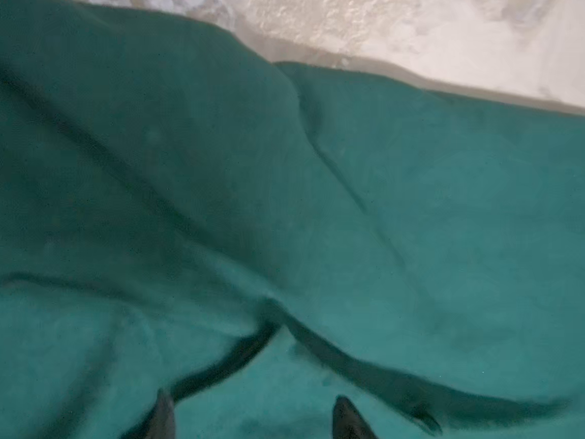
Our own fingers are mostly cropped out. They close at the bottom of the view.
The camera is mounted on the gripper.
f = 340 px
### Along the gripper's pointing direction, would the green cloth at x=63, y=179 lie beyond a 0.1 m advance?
no

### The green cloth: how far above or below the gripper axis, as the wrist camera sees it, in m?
0.047 m up

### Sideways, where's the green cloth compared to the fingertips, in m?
0.063 m left

